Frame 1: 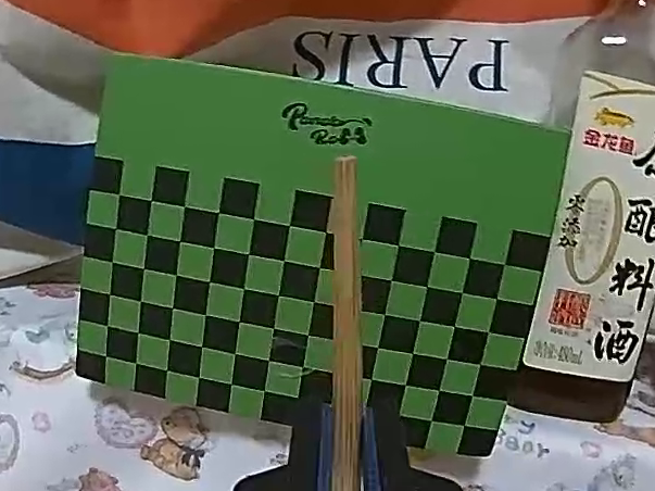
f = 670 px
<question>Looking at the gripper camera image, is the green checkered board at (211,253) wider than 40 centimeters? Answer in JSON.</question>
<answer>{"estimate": false}</answer>
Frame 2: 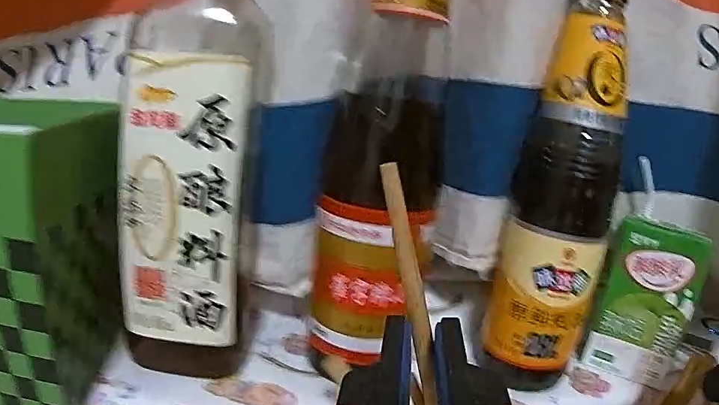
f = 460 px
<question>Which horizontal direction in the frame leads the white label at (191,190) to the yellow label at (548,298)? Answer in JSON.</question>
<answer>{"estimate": "right"}</answer>
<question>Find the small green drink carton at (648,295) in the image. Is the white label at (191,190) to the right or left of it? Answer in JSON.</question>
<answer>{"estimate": "left"}</answer>
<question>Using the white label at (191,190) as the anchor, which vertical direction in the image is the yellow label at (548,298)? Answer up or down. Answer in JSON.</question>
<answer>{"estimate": "down"}</answer>
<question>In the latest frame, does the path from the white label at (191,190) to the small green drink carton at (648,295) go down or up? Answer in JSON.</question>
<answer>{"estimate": "down"}</answer>
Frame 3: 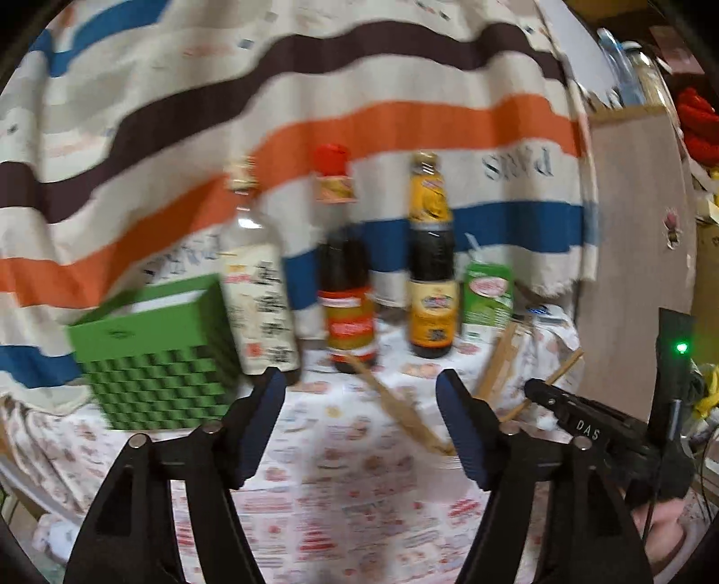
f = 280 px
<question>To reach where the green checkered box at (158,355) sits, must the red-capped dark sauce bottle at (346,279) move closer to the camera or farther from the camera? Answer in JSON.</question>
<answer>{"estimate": "closer"}</answer>
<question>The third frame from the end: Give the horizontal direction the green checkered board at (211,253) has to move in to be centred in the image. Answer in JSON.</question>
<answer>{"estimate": "right"}</answer>
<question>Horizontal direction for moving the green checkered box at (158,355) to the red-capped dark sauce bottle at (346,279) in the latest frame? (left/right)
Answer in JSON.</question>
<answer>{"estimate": "right"}</answer>
